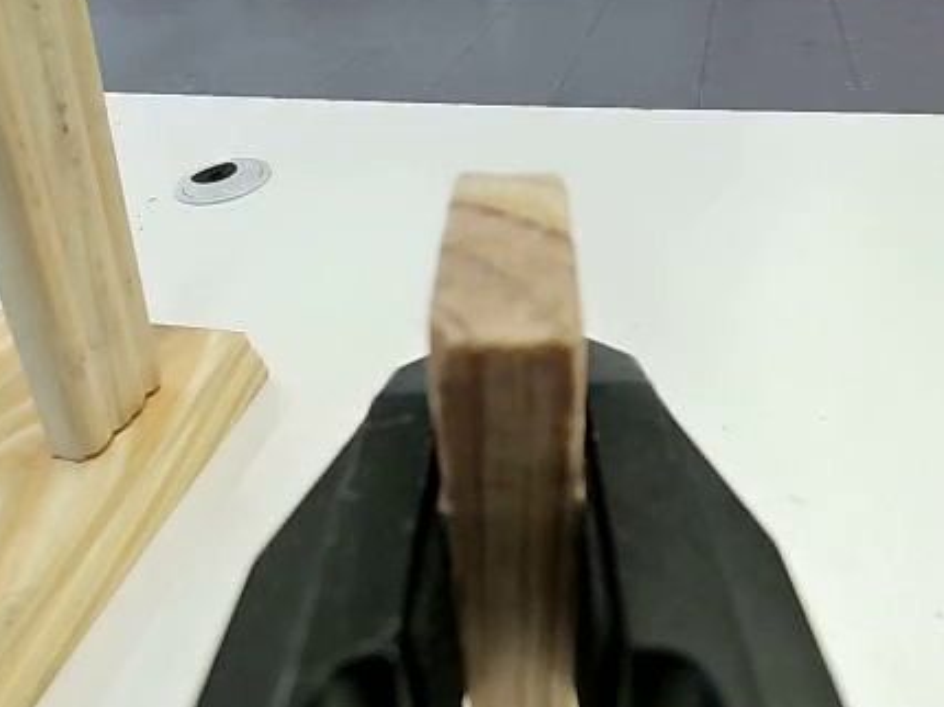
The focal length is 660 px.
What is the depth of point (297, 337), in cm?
29.8
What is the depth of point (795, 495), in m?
0.22
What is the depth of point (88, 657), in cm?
19.5
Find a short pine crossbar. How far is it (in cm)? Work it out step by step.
Pixel: (501, 365)
Endpoints: (437, 465), (585, 465)
Apparent size = 585 - 437 = 148 px
True size ≈ 1.4 cm
Depth = focal length * true size / apparent size = 660 * 1.4 / 148 = 6.2 cm
